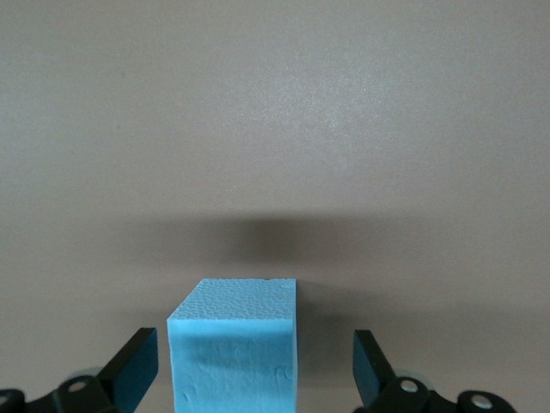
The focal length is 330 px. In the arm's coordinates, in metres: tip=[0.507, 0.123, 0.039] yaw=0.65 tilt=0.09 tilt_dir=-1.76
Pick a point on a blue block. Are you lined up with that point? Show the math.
Blue block: pixel (232, 333)
Where the gripper would land: (256, 336)
Error right in the picture ≈ -0.008 m
Error up in the picture ≈ 0.013 m
Picture right, in the arm's axes = (cos(yaw), sin(yaw)) = (cos(0.65), sin(0.65)) = (0.796, 0.605)
Picture up, in the arm's axes = (-sin(yaw), cos(yaw)) = (-0.605, 0.796)
Move = error right * picture right + error up * picture up = -0.008 * (0.796, 0.605) + 0.013 * (-0.605, 0.796) = (-0.014, 0.006) m
New position = tip + move = (0.507, 0.123) + (-0.014, 0.006) = (0.493, 0.129) m
Distance to move = sqrt((-0.014)^2 + 0.006^2) = 0.015 m
Lined up (within 0.02 m)? 0.015 < 0.02, so yes
